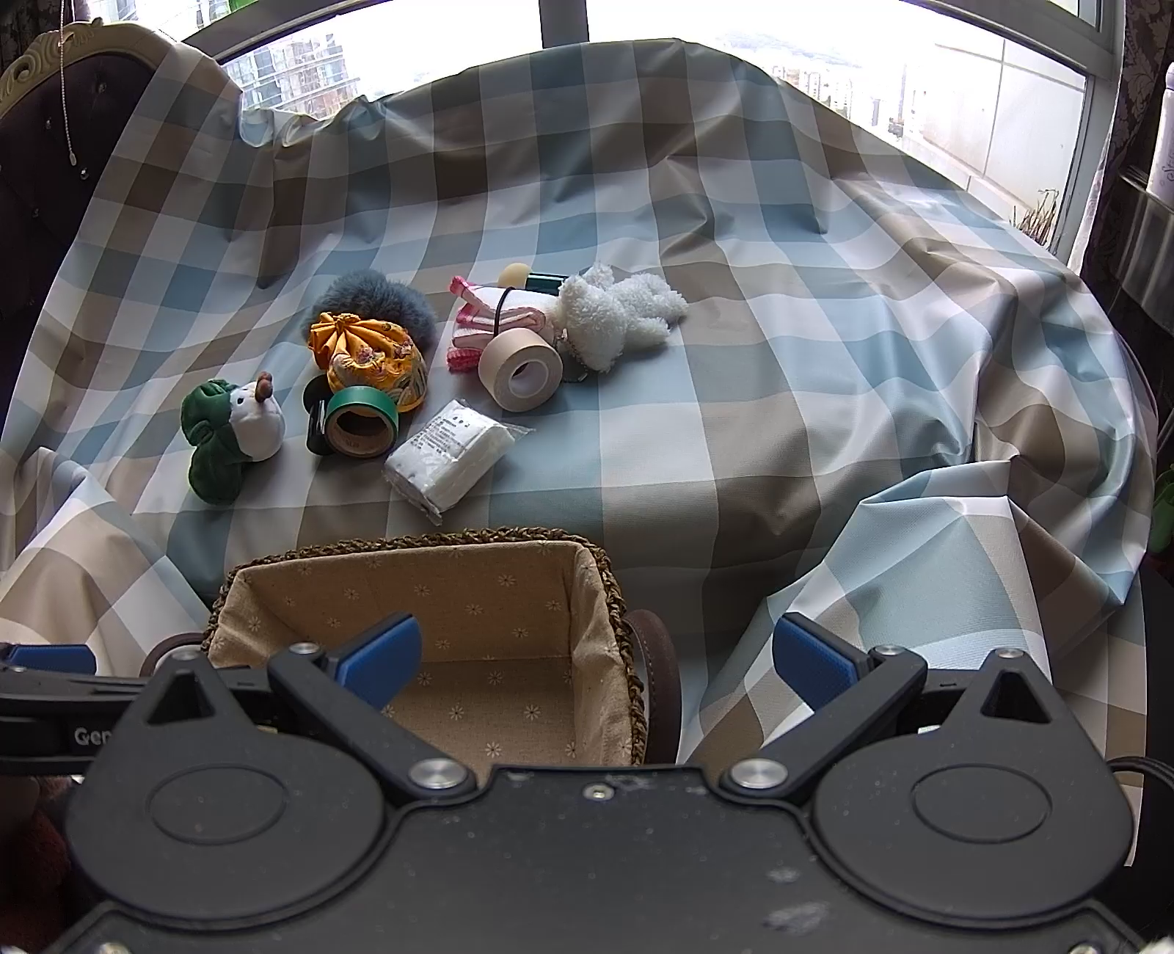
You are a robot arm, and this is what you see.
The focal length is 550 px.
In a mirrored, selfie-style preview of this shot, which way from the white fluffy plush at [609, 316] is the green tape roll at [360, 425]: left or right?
right
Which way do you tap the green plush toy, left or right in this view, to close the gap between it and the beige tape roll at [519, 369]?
right
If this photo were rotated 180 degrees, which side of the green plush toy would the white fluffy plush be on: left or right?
left
